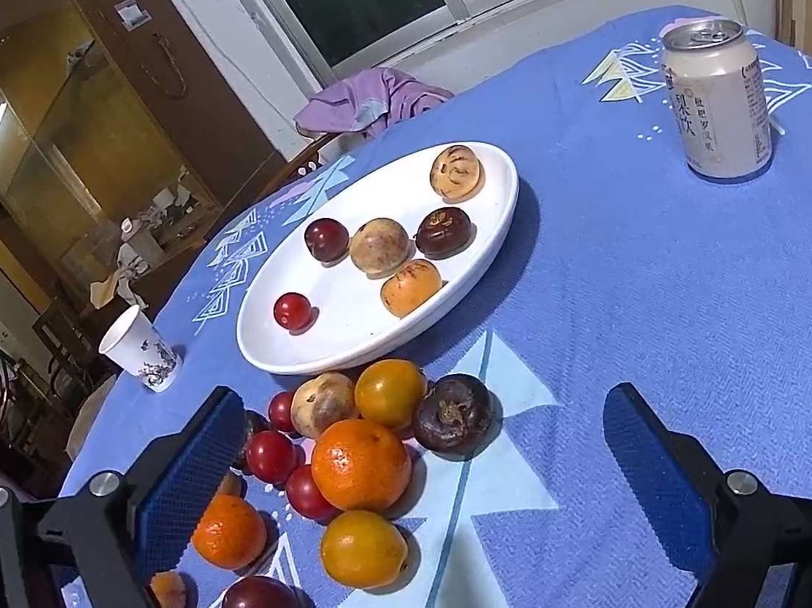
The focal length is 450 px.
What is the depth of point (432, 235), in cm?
31.6
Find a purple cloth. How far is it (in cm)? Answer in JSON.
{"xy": [368, 100], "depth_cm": 114.4}
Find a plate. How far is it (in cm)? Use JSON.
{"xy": [352, 330], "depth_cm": 31.7}
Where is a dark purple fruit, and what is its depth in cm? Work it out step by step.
Location: (453, 415)
Endpoints: (435, 451), (472, 376)
Size in the image = √((472 - 435)² + (451 - 376)²) = 84 px
Real size ≈ 4.0 cm
Depth = focal length × real size / size in the image = 450 × 4.0 / 84 = 21.4 cm
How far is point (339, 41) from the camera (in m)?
1.477
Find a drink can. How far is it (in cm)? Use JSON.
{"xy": [713, 76], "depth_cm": 19.5}
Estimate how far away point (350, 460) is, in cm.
18.4
